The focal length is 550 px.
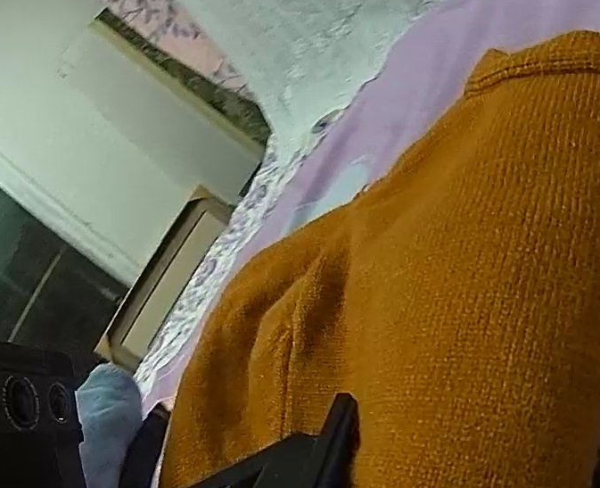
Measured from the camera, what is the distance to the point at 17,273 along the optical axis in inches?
70.79

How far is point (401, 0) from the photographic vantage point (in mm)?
812

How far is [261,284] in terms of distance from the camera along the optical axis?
0.683 feet

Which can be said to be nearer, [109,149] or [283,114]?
[283,114]

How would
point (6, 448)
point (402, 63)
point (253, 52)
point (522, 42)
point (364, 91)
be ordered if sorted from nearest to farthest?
point (6, 448) < point (522, 42) < point (402, 63) < point (364, 91) < point (253, 52)

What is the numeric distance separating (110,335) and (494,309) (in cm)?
181.9

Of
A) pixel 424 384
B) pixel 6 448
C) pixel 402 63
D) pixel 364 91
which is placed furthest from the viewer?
pixel 364 91

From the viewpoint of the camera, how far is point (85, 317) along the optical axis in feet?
6.117

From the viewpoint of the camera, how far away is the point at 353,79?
96.1cm

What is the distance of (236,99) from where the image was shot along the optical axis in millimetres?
1914

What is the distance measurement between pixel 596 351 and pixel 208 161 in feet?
6.065

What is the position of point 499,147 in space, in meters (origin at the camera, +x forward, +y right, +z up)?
(0.111, 0.042, 0.021)

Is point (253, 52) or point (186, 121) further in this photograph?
point (186, 121)

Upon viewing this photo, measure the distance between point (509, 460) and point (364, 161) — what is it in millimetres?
546

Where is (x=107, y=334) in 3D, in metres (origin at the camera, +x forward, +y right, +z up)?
(1.752, -0.659, -0.287)

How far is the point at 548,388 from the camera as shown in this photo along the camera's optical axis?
0.079 meters

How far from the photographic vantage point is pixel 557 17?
0.377m

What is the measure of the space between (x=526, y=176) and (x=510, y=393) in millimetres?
46

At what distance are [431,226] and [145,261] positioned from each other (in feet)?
5.996

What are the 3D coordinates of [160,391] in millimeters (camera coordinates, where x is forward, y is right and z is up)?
(785, -216, -211)

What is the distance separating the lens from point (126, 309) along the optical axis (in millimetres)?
1769

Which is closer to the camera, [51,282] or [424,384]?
[424,384]

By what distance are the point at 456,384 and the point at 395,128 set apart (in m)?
0.508
